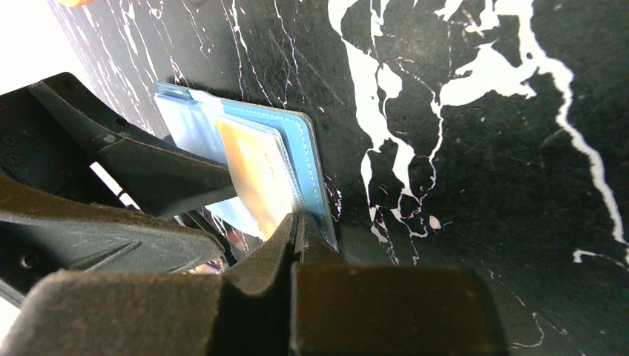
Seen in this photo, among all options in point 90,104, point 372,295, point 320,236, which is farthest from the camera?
point 90,104

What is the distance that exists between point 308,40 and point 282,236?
0.207ft

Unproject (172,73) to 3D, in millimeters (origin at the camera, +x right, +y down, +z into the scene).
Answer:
(-90, -68, 201)

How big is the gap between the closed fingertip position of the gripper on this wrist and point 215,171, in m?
0.065

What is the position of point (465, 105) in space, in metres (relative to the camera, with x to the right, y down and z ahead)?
(0.033, -0.017, 0.071)

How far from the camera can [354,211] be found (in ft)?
0.409

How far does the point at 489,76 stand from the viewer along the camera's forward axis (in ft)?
0.209

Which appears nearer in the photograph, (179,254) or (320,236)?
(320,236)

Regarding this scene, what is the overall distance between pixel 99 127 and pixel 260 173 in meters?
0.100

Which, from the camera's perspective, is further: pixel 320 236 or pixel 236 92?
pixel 236 92

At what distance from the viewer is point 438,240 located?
0.098 m

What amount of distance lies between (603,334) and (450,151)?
0.054 m

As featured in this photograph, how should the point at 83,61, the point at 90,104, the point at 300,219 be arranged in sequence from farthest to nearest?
the point at 83,61 > the point at 90,104 > the point at 300,219

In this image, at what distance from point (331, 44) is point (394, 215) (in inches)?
2.26

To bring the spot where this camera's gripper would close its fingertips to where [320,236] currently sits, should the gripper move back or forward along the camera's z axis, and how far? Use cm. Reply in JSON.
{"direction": "back", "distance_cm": 4.1}

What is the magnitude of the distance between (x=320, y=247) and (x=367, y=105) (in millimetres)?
44

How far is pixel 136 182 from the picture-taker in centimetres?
19.1

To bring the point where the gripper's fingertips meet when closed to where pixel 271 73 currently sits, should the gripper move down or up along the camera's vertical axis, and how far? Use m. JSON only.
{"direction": "up", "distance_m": 0.058}

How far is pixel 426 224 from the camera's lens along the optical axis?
0.098 metres

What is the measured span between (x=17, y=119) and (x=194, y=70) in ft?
0.294

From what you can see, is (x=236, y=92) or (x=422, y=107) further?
(x=236, y=92)

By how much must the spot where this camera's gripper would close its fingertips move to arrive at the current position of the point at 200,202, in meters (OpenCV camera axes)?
(-0.062, -0.005, 0.047)

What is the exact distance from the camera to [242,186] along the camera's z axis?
0.580ft

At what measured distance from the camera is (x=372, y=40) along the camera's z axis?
0.263ft

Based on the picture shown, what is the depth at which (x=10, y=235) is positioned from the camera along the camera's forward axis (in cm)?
13.4

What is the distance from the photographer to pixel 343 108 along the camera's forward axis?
3.97 inches

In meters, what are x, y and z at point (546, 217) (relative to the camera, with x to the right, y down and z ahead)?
(0.051, 0.008, 0.070)
